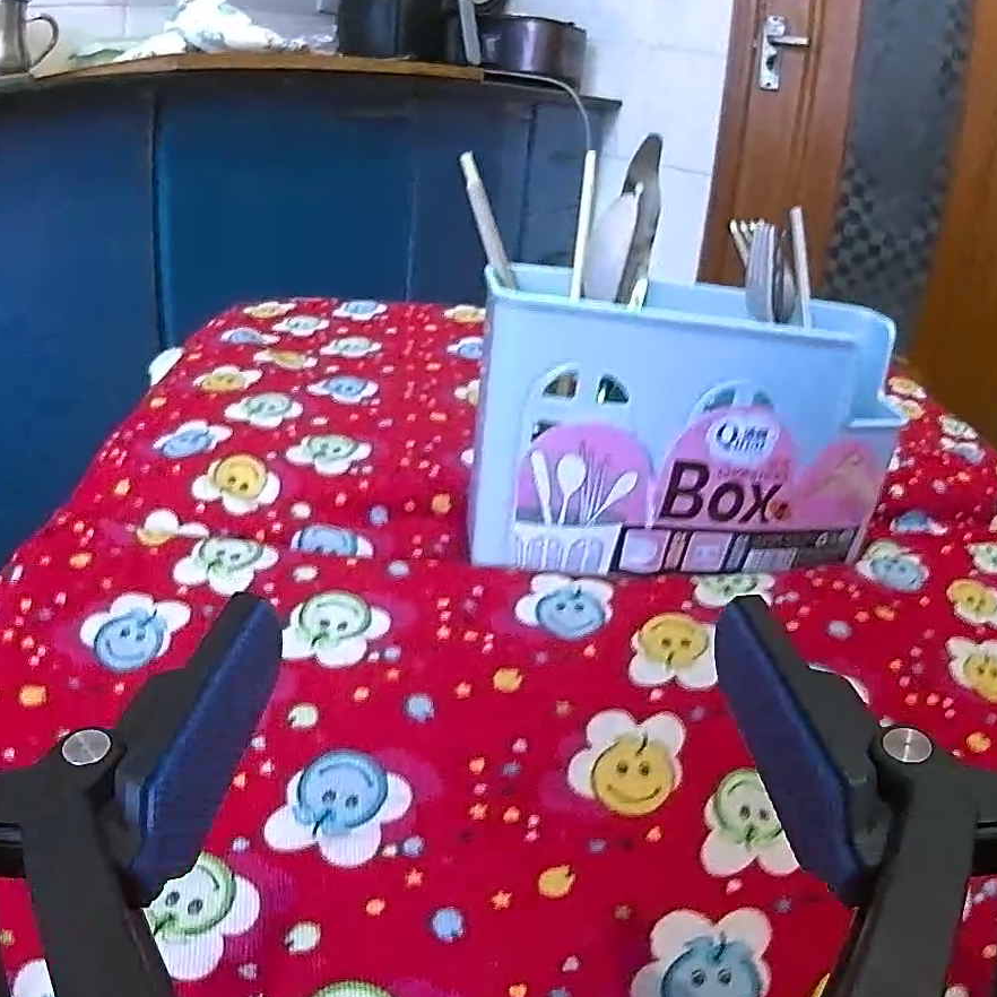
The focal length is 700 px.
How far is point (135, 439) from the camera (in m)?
0.334
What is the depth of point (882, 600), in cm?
26.5
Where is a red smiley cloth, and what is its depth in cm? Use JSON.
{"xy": [497, 860], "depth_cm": 16.0}
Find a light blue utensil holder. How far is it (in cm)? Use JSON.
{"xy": [679, 432], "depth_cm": 25.8}
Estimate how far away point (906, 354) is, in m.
1.455
